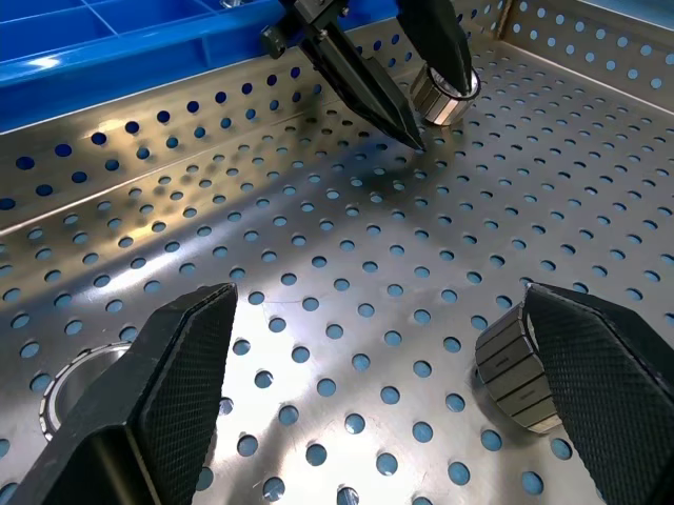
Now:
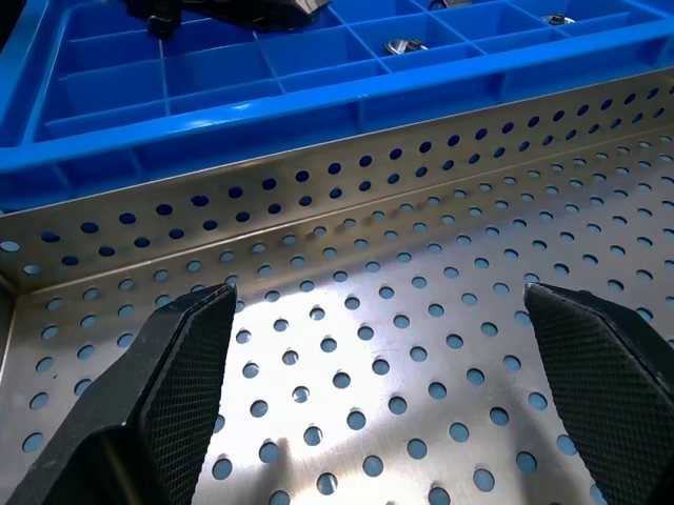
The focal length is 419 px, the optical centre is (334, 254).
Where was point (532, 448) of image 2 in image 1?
[398, 282]
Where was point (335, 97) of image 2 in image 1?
[178, 33]
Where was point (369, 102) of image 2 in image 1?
[213, 38]
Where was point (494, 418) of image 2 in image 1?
[367, 270]
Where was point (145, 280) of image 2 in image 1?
out of view
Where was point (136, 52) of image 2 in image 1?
out of view
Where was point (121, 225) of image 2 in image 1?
out of view
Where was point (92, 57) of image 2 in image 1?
out of view
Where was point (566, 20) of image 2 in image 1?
out of view
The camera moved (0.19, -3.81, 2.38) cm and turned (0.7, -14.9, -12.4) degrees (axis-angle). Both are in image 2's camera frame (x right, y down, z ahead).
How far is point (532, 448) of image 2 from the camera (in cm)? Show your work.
Match in image 1: (398, 282)
Lens distortion: small
Corrected for the turn = (398, 282) rotated by (-0.7, 14.9, 12.4) degrees = (507, 316)
Disparity in y = 316 − 448 = -132 px
Pixels from centre = 316 − 254 = 62 px
Depth = (focal length × move down − pixels from centre × move ahead) ÷ disparity = (419 × (-3.81) − 62 × 2.38) ÷ (-132) = (-1596.39 − 147.56) ÷ (-132) = -1743.95 ÷ (-132) = 13.2 cm
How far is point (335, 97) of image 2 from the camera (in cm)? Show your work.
Match in image 1: (178, 33)
Lens distortion: small
Corrected for the turn = (178, 33) rotated by (-0.7, 14.9, 12.4) degrees = (340, 34)
Disparity in y = 34 − 97 = -63 px
Pixels from centre = 34 − 254 = -220 px
Depth = (focal length × move down − pixels from centre × move ahead) ÷ disparity = (419 × (-3.81) − (-220) × 2.38) ÷ (-63) = (-1596.39 − (-523.6)) ÷ (-63) = -1072.79 ÷ (-63) = 17.0 cm
